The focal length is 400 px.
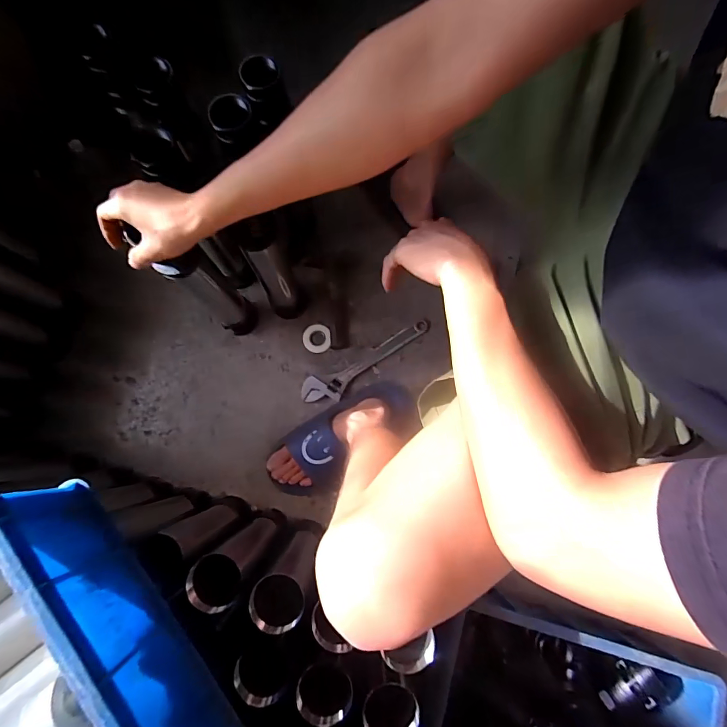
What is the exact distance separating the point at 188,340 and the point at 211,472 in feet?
0.892

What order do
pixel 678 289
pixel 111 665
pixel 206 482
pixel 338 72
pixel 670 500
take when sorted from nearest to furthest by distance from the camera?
pixel 670 500 < pixel 678 289 < pixel 338 72 < pixel 111 665 < pixel 206 482

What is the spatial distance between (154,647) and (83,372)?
60.4 cm

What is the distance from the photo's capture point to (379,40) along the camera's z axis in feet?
0.975

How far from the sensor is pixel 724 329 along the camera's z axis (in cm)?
24.4

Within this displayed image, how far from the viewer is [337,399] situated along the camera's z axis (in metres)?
0.783

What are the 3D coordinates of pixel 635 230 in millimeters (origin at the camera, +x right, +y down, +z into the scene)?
(250, -122, 363)

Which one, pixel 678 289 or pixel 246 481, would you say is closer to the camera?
pixel 678 289

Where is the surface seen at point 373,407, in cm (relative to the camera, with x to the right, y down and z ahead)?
(1.8, 8.1, 72.0)

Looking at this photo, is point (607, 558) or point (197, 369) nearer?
point (607, 558)

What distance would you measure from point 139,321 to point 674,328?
2.896 feet

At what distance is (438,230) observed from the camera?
1.380ft

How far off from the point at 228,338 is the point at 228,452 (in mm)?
232

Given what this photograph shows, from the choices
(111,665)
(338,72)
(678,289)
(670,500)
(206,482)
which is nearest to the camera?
(670,500)

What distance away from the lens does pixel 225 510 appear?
0.692 metres

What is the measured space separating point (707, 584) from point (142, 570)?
20.60 inches

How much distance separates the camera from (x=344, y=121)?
0.328m

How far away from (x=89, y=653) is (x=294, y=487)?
1.431 ft

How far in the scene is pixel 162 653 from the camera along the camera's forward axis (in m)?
0.407

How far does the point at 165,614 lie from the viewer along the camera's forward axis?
44.4 cm

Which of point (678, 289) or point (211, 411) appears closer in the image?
point (678, 289)

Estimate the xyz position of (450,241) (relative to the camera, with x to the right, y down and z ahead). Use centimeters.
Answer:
(8.8, -12.3, 40.0)

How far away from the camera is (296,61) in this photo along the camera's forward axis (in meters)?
1.392
